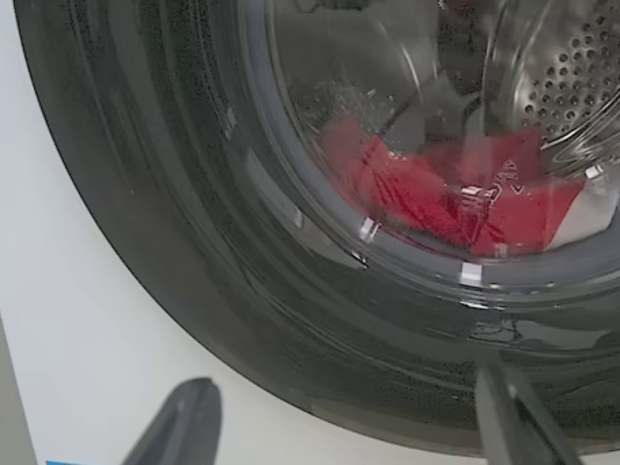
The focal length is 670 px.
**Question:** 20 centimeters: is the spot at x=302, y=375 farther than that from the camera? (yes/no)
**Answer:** Yes.

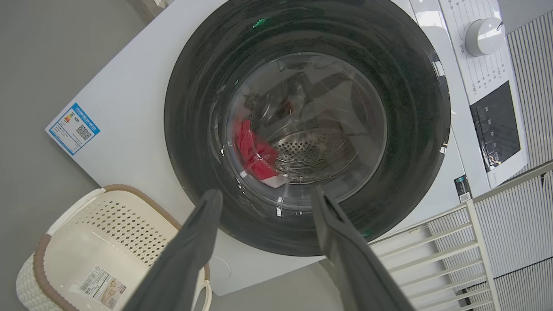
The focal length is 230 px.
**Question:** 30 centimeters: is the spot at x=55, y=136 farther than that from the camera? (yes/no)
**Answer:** Yes.

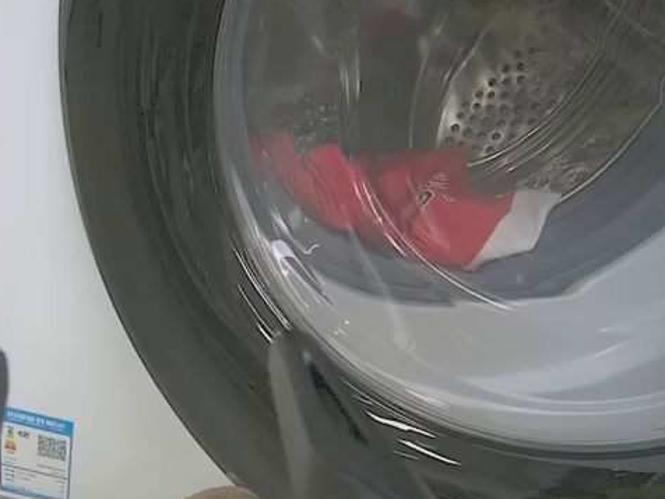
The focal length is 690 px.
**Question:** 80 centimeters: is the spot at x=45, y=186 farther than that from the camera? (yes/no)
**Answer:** No.

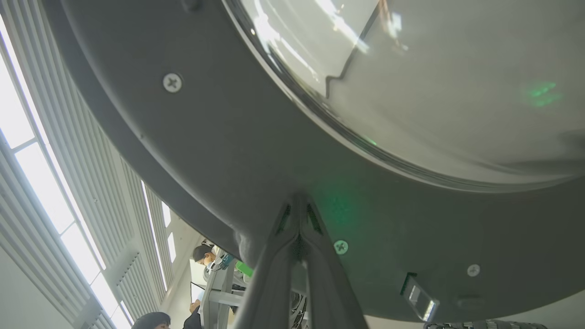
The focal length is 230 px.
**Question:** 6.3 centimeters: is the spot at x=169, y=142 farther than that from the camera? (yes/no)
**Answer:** Yes.

